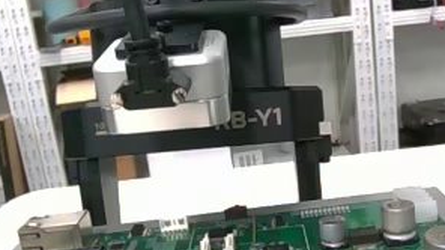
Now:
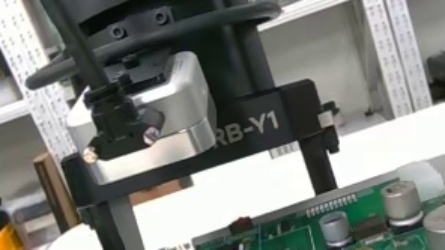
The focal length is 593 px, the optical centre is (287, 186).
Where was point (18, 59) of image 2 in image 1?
[1, 14]
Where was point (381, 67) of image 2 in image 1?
[357, 102]
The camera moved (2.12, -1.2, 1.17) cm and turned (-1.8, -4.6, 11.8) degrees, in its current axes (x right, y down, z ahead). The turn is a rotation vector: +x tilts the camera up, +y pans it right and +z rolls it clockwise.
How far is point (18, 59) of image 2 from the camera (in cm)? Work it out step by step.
Match in image 1: (1, 14)
Lens distortion: small
Corrected for the turn = (1, 14) rotated by (1.8, 4.6, -11.8) degrees = (26, 56)
Parallax in x = 26 − 18 = 8 px, too small to triangulate
Depth ≈ 230.6 cm
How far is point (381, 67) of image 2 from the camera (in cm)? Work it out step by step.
Match in image 1: (357, 102)
Lens distortion: small
Corrected for the turn = (357, 102) rotated by (1.8, 4.6, -11.8) degrees = (385, 64)
Parallax in x = 385 − 381 = 4 px, too small to triangulate
Depth ≈ 252.2 cm
